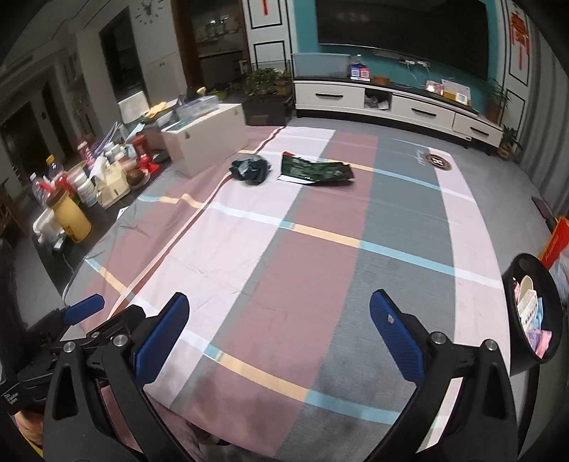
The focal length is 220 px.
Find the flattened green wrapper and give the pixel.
(314, 172)
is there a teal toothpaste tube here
no
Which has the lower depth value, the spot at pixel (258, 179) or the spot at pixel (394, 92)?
spot at pixel (258, 179)
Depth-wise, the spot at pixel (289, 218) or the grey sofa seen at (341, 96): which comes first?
no grey sofa in this image
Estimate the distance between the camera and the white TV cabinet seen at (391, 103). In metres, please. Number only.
1.423
